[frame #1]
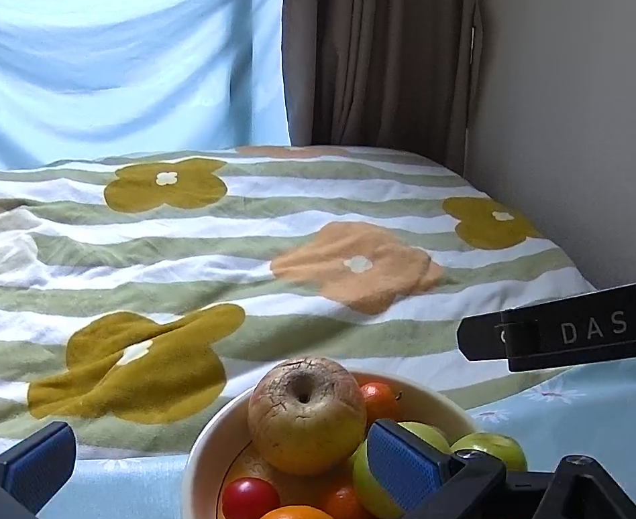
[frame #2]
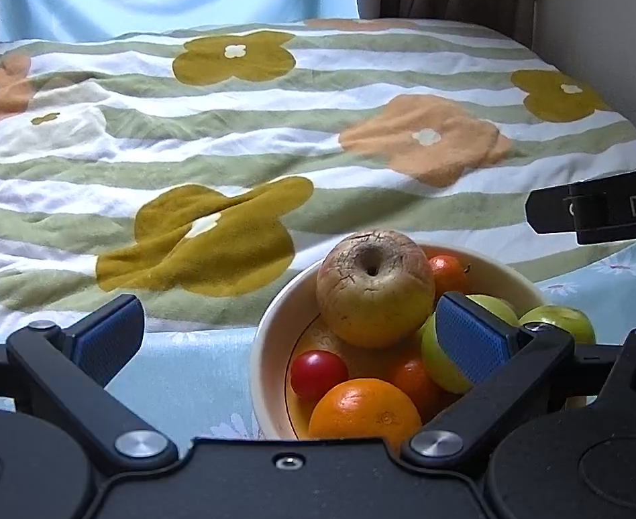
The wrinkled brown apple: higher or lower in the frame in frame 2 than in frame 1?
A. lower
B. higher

B

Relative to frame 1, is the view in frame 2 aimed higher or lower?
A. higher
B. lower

B

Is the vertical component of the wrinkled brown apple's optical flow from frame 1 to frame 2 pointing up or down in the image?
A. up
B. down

A

